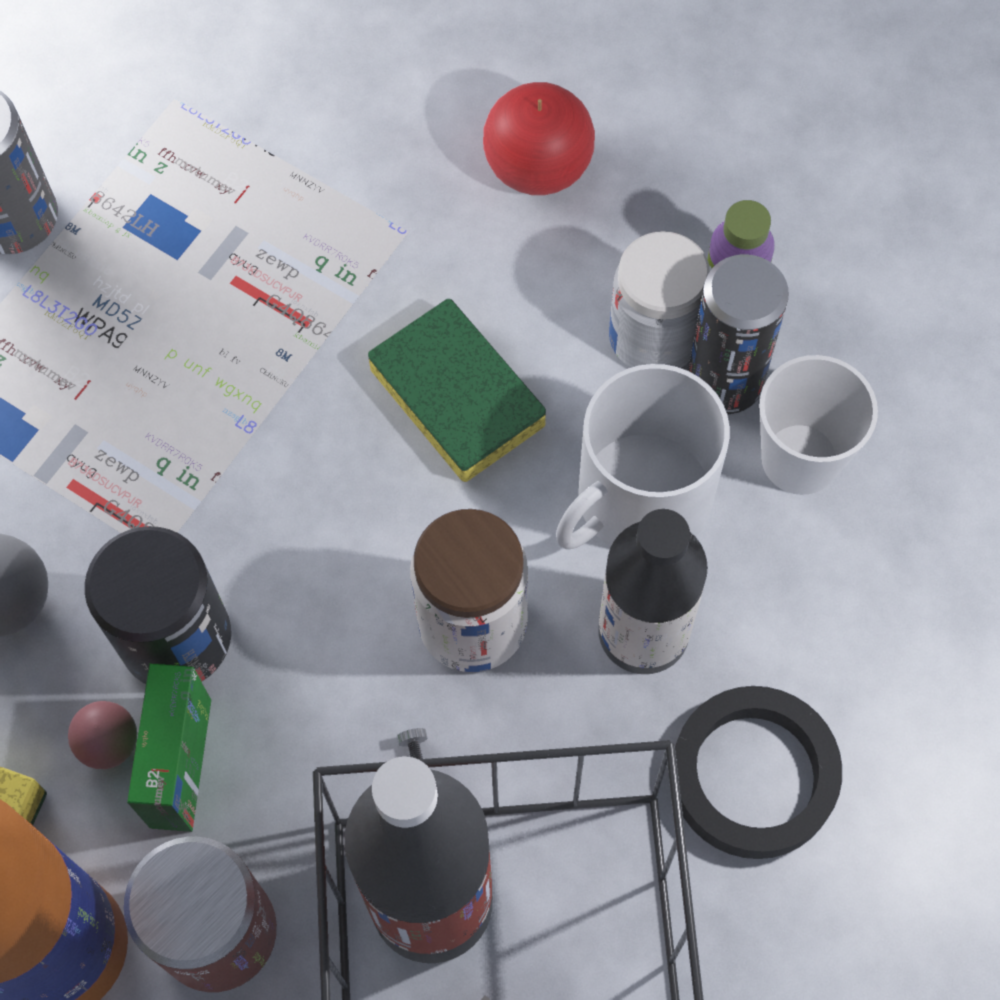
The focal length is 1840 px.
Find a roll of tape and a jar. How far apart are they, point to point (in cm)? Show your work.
Roll of tape: pixel (798, 726), depth ≈ 115.6 cm
Jar: pixel (657, 300), depth ≈ 118.9 cm
Offset in the image plane ≈ 28.5 cm
Depth offset = 118.9 − 115.6 = 3.3 cm
Total distance = √(offset in the image plane² + depth offset²) = √(28.5² + 3.3²) = 28.7 cm
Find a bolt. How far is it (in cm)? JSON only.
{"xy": [412, 741], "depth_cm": 116.4}
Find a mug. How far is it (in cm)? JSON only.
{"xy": [647, 452], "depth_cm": 124.8}
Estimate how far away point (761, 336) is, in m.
1.155
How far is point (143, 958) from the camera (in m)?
1.127
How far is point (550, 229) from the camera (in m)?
1.319
